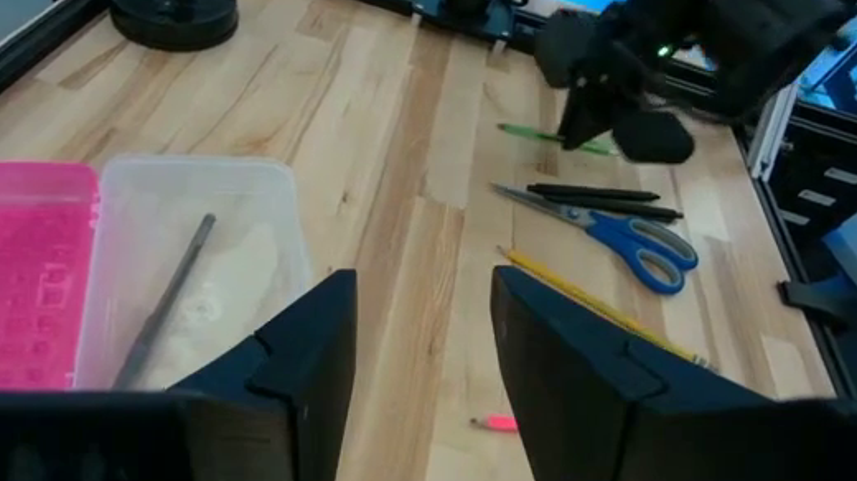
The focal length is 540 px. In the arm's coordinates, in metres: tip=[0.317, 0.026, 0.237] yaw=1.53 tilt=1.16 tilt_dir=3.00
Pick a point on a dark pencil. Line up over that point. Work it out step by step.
Dark pencil: pixel (170, 295)
Where the gripper would land: below the image
Gap right in the image ≈ -0.101 m
Gap up in the image ≈ 0.143 m
Image right, in the arm's axes = (cos(yaw), sin(yaw)) = (cos(1.53), sin(1.53)) = (0.041, 0.999)
Image up, in the arm's axes = (-sin(yaw), cos(yaw)) = (-0.999, 0.041)
Move = gap right * image right + gap up * image up = -0.101 * (0.041, 0.999) + 0.143 * (-0.999, 0.041) = (-0.147, -0.095) m
New position = tip + move = (0.317, 0.026) + (-0.147, -0.095) = (0.170, -0.069) m
Length of the move = sqrt((-0.147)^2 + (-0.095)^2) = 0.175 m
Already lined up (within 0.02 m)? 0.175 >= 0.02, so no
